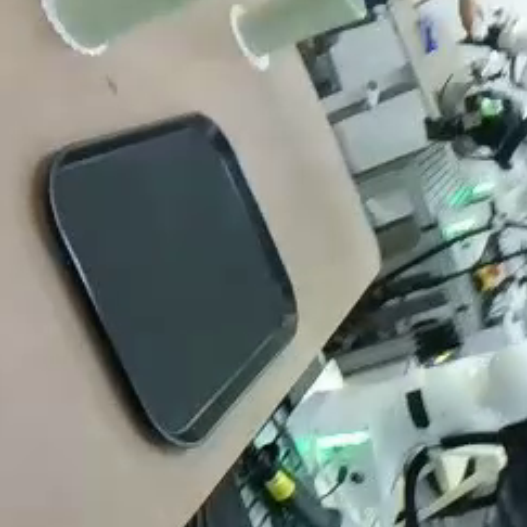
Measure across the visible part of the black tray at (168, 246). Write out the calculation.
Actual span ≈ 27.3 cm
Edges: (116, 135), (236, 397)
Span in the image = √((236 − 116)² + (397 − 135)²) = 288 px
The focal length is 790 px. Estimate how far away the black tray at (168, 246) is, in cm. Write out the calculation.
Depth = focal length × actual span / span in the image = 790 × 27.3 / 288 = 74.9 cm
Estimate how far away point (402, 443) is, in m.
1.091
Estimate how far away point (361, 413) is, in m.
1.099
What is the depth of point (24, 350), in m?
0.519
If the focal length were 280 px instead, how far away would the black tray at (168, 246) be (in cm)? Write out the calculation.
Depth = focal length × actual span / span in the image = 280 × 27.3 / 288 = 26.5 cm
